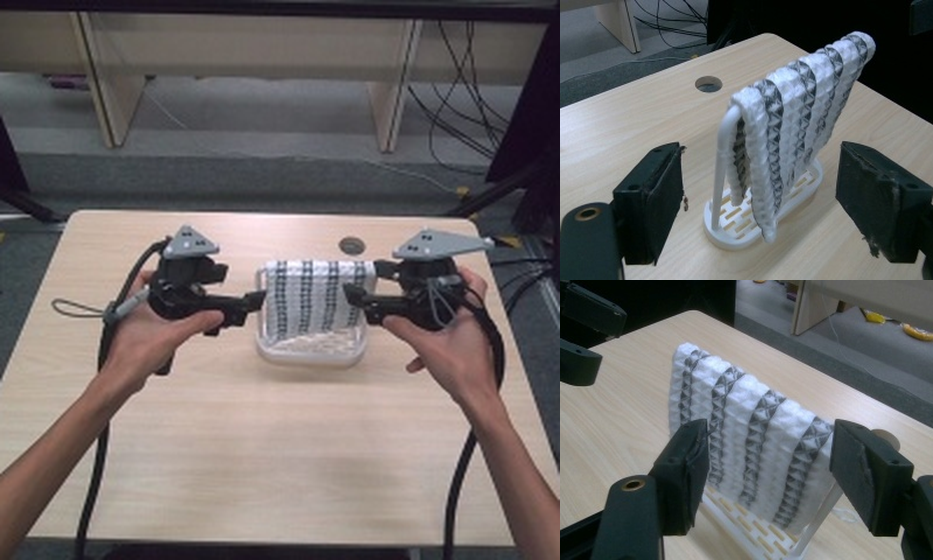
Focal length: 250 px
**Report the depth value at the point at <872, 113>. Roughly is fine. Answer in a sentence.**
The point at <872, 113> appears at a camera distance of 45 centimeters.

**checking depth order, the cloth at <797, 123> or the point at <756, 150> nearer the camera? Answer in a sentence.**
In the depth comparison of the cloth at <797, 123> and the point at <756, 150>, the closer one is the point at <756, 150>.

**Let me check the distance from the rack at <738, 224> to the cloth at <797, 123>. Roughly is fine. Answer in a sentence.**
distance from the rack at <738, 224> to the cloth at <797, 123> is roughly 16 centimeters

**How much distance lies between the point at <655, 24> and the point at <594, 29>, point to point? Roughly is fine. Answer in a sentence.**
The distance from the point at <655, 24> to the point at <594, 29> is 43 centimeters.

